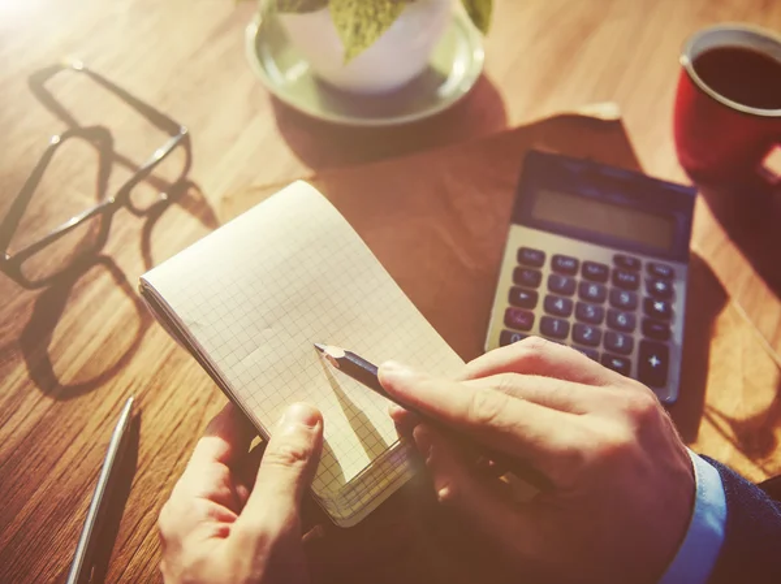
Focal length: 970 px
Operator: From where the camera stands, is the open notebook or the calculator closer?
Robot: open notebook
Operator: what is distance between the calculator display screen seen at 604,219 and the open notebook seen at 281,323
In cm, please. No need to be exact.
Robot: 17
Operator: What's the 3D distance the calculator seen at 598,265 to the spot at pixel 13,78 (cm)? No need to be exact.
Robot: 31
Operator: Guess how far the calculator display screen is from the lens. In cm, please. No need to be exact.
Robot: 45
Operator: Identify whichever of the spot at pixel 557,431 and the spot at pixel 77,86 lies farther from the camera.
Robot: spot at pixel 77,86
Operator: Please compute the straight-line distance between the spot at pixel 637,85 and the spot at pixel 557,431. In cm, please. No need to be exact.
Robot: 25
Operator: What's the camera's distance to the spot at pixel 13,78 (cm)? No need to be exact.
Robot: 50
Operator: How far into the scene is the spot at pixel 637,85, counting from the camera (cm)? No need to be exact.
Robot: 52
